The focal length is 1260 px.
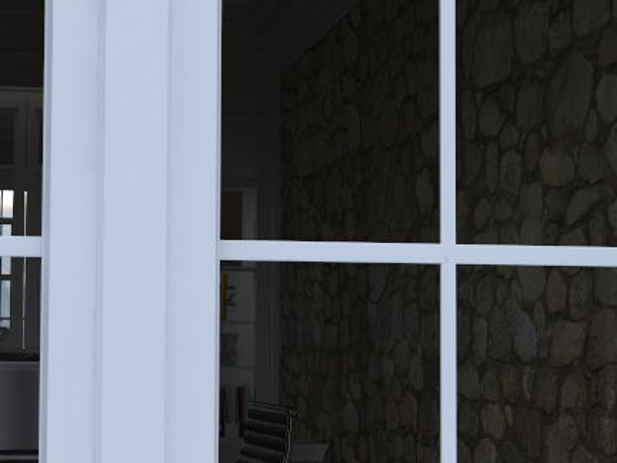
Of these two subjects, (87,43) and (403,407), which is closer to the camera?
(87,43)

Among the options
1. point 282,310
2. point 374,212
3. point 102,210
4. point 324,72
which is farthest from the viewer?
point 282,310

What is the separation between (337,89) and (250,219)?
2.20 meters

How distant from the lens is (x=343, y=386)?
5.83m

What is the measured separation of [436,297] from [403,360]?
0.45 metres

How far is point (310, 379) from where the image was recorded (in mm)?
6453

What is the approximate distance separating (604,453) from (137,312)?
233cm

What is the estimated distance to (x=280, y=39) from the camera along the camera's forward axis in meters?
6.94

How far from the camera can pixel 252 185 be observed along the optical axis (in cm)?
717

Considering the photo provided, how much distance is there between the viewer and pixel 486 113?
427 centimetres

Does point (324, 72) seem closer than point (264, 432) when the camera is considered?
No

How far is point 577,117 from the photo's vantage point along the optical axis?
11.9ft

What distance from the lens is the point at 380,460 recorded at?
5283 mm

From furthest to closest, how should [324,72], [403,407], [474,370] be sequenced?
[324,72]
[403,407]
[474,370]

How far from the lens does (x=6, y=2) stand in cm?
642

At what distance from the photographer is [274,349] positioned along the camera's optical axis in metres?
7.11

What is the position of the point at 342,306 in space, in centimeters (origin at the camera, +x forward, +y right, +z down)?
(592, 15, 35)

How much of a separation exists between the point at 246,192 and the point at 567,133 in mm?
4726

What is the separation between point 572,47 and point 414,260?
2354 millimetres

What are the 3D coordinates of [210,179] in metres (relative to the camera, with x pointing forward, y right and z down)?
(1.40, -0.11, -0.06)

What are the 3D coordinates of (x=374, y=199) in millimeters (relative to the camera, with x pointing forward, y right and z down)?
(5444, 275, -135)

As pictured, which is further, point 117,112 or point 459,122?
point 459,122

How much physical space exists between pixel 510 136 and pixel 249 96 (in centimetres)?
330
